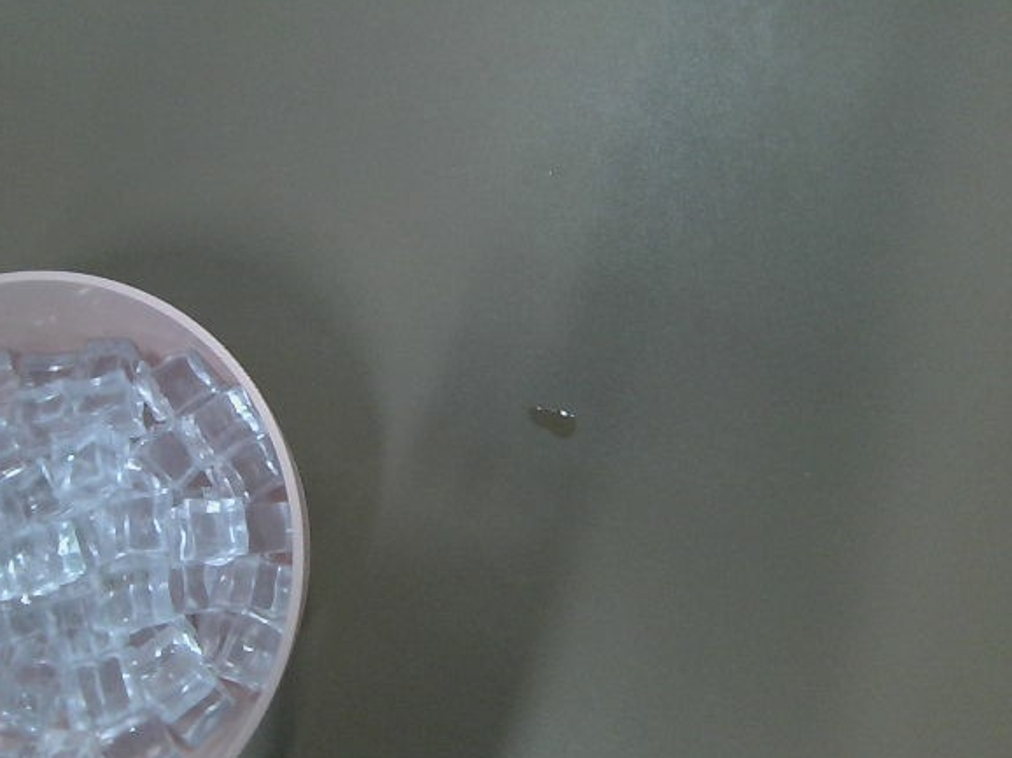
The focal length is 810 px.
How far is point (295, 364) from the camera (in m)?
0.371
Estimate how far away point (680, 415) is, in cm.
35.1
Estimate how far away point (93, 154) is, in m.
0.399
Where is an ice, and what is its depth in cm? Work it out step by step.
Position in the image: (212, 524)
Edges: (177, 529), (245, 529)
Span in the image = 245 − 177 = 68 px
Real span ≈ 2.5 cm
Depth = focal length × real span ÷ span in the image = 810 × 2.5 ÷ 68 = 29.8 cm
